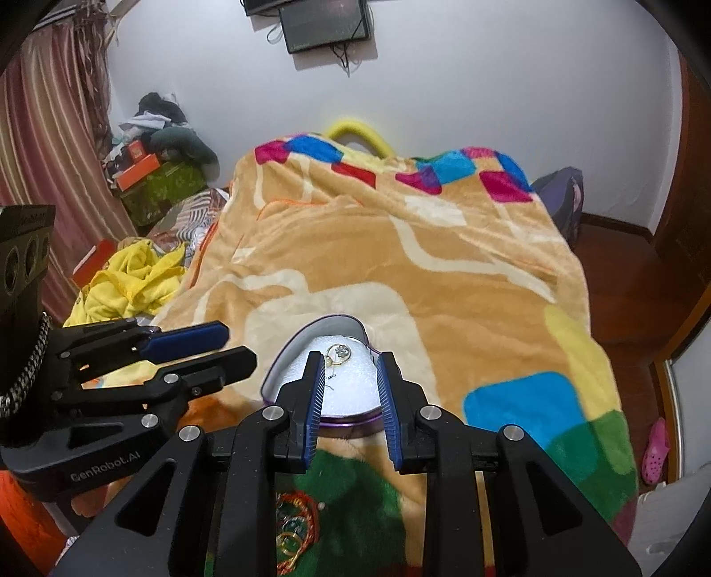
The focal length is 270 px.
Judging by eye, the surface at (252, 496) is 45 mm from the camera.
Checking the surface at (114, 333) against the surface at (497, 230), the one with less depth is the surface at (114, 333).
The camera sees the surface at (434, 201) at a depth of 548 mm.
From the viewpoint of this photo, the surface at (326, 317) is 233 mm away.
The surface at (341, 196) is at a depth of 448 mm.
The surface at (296, 157) lies at roughly 557 mm from the camera.
Going straight from the surface at (114, 333) to the surface at (326, 317) covers 167 mm.
